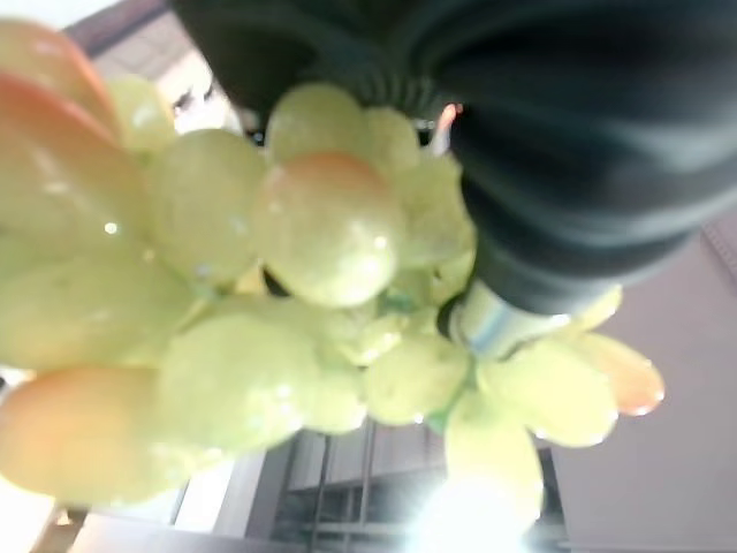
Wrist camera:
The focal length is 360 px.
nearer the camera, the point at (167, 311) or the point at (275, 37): point at (275, 37)
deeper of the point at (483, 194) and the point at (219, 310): point at (219, 310)
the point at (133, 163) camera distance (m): 0.08
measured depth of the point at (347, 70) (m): 0.07
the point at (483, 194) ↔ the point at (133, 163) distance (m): 0.07
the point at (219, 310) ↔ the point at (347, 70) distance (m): 0.06
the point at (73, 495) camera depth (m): 0.07
